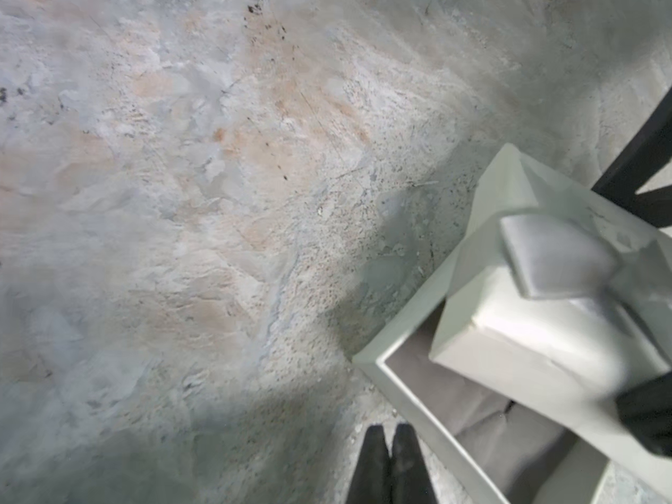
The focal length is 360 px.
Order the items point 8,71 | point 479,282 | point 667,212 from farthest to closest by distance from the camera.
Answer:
point 8,71 > point 667,212 > point 479,282

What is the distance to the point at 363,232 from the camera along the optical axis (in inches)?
5.39

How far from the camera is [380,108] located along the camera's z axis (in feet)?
0.494

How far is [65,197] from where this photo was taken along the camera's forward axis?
4.96 inches

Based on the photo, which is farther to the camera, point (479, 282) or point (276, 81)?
point (276, 81)

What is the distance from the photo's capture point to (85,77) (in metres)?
0.135

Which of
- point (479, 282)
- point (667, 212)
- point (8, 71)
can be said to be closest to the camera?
point (479, 282)

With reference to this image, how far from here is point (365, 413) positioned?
0.402 ft

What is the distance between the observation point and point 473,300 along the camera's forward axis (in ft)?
0.251

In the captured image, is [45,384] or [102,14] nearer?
[45,384]

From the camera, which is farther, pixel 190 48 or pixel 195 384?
pixel 190 48

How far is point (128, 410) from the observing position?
115mm

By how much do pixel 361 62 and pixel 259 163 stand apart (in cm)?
6.4

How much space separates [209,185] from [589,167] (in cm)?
17.4

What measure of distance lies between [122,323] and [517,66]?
0.197m

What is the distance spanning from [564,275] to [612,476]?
0.110 metres

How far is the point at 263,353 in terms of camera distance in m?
0.123

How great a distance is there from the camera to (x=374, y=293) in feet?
0.434

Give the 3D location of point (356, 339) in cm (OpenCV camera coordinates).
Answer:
(0.8, 2.9, 12.8)

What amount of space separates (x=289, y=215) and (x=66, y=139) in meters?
0.074

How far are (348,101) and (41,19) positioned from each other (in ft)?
0.359

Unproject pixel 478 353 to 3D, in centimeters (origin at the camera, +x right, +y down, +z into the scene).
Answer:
(3.3, 2.1, 7.8)

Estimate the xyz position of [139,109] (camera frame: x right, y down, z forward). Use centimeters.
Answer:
(-6.8, -4.8, 13.6)
